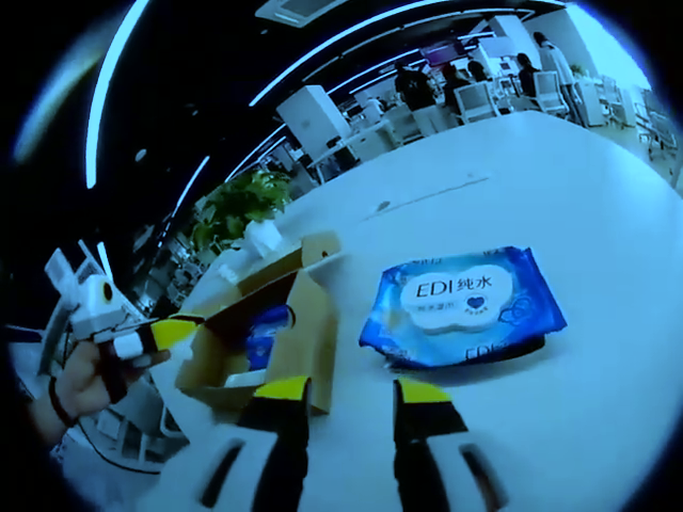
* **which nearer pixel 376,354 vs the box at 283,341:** the box at 283,341
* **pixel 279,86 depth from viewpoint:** 339 cm
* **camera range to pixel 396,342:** 19 cm
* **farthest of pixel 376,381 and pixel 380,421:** pixel 376,381
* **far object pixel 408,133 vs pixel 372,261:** pixel 408,133
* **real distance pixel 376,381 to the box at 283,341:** 10 cm
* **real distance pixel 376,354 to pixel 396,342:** 6 cm
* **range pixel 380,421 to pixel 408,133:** 325 cm
